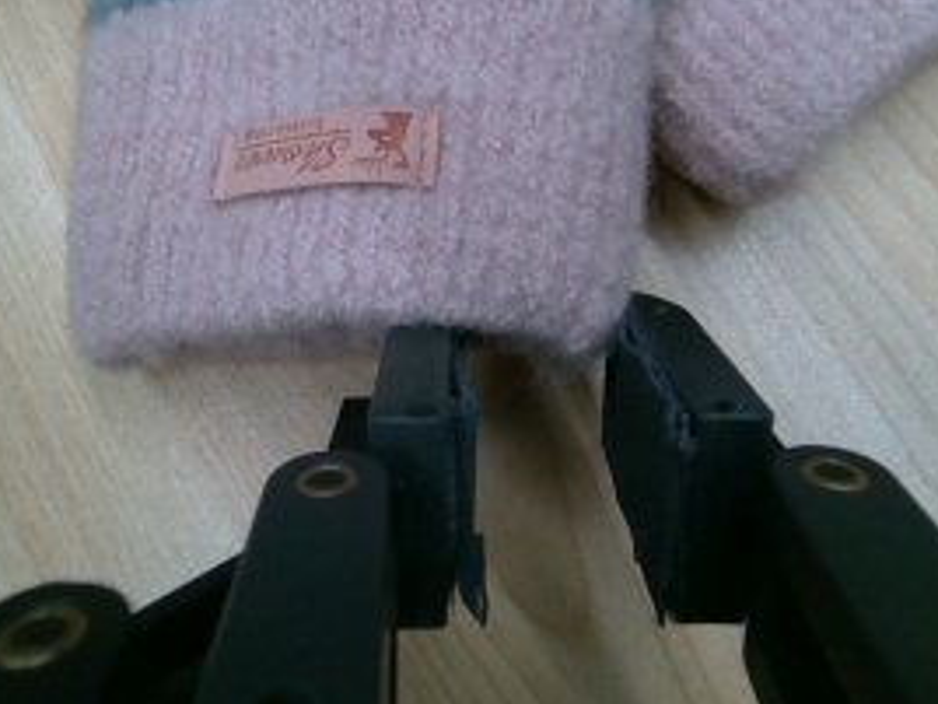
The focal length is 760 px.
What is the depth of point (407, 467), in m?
0.072
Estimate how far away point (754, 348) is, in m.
0.116
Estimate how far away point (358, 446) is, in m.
0.079
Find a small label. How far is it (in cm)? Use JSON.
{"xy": [327, 152], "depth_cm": 10.2}
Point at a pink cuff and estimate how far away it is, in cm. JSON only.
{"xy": [393, 250], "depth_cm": 9.9}
